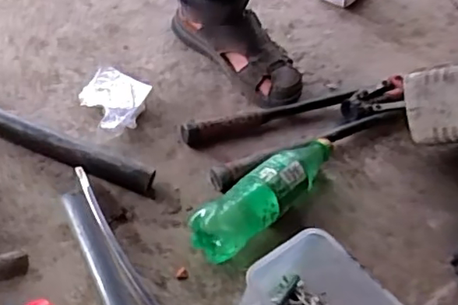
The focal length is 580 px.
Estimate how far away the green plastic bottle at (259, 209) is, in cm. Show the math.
Edges: (193, 247), (331, 144)
Actual size ≈ 20.6 cm
Size in pixels = √((331 - 193)² + (247 - 144)²) = 172 px
Distance = focal length · actual size / size in pixels = 580 · 20.6 / 172 = 69.5 cm
